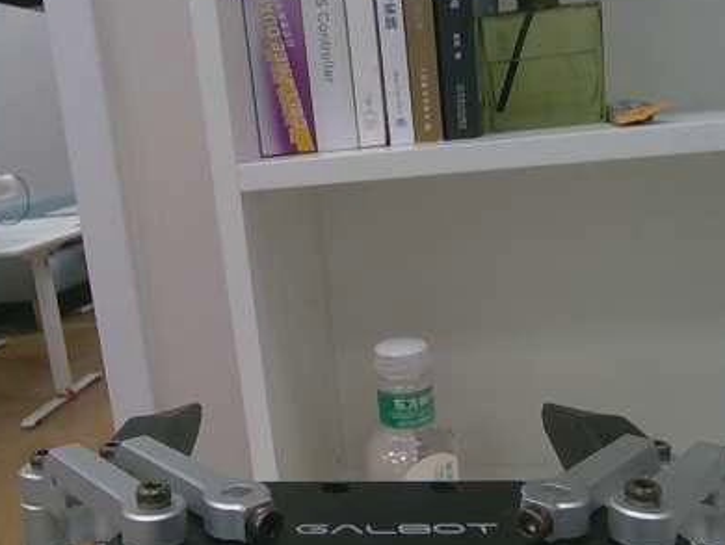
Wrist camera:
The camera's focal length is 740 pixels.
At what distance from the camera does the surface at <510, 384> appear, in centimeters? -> Approximately 73.9 cm
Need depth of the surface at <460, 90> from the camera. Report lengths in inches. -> Approximately 19.7 in
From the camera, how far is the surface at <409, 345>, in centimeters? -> Approximately 52.8 cm
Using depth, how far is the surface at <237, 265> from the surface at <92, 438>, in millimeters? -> Approximately 2426 mm
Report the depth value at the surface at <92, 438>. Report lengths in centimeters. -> Approximately 266.0 cm
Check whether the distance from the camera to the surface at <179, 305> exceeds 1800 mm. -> No
